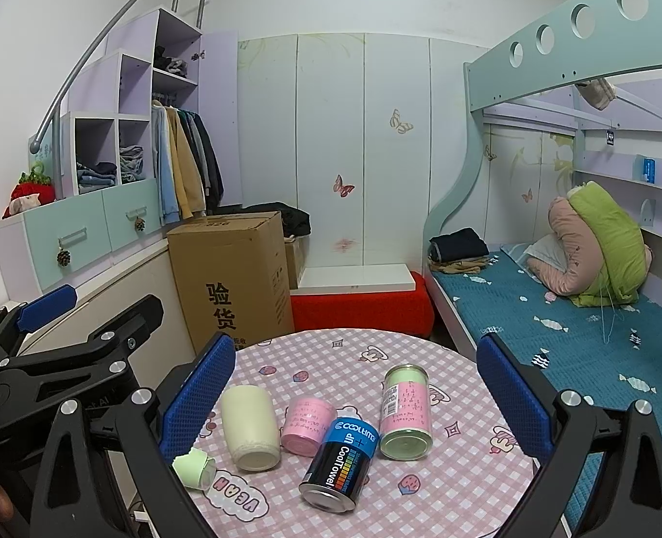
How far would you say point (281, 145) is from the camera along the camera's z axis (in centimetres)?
163.8

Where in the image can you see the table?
(449, 508)

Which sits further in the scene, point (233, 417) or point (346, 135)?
point (346, 135)

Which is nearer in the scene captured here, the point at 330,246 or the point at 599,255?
the point at 599,255

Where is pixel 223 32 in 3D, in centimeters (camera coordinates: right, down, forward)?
(-68.8, -140.2, 130.7)

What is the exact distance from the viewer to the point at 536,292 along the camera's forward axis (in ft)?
4.060

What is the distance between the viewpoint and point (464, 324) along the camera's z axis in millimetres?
1138

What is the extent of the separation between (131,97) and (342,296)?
148.3 cm

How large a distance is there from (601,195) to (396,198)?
3.957 ft

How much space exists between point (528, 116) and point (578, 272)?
3.426 feet

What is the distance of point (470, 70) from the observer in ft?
4.287

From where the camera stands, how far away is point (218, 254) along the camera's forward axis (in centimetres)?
112.2

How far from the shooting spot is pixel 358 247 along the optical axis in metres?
1.839

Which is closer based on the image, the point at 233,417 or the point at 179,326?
the point at 233,417

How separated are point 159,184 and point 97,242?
0.448m

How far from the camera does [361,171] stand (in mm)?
1672

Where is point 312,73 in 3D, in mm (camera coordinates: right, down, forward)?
(-127, -1123, 1469)

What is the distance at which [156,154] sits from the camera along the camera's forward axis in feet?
3.757
